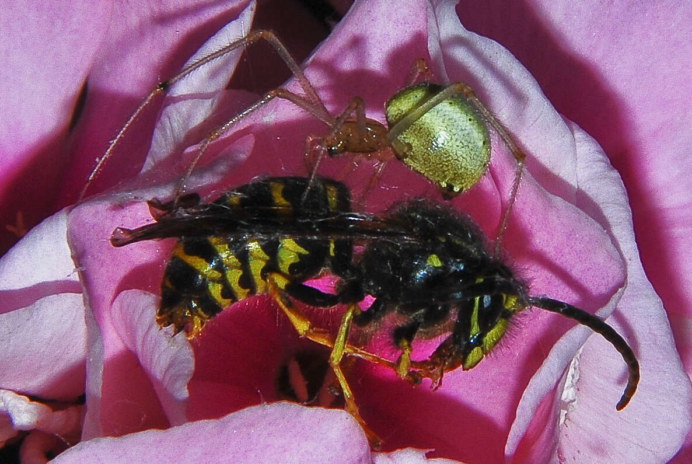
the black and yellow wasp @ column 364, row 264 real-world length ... 1.8 centimetres
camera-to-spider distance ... 6.0 centimetres
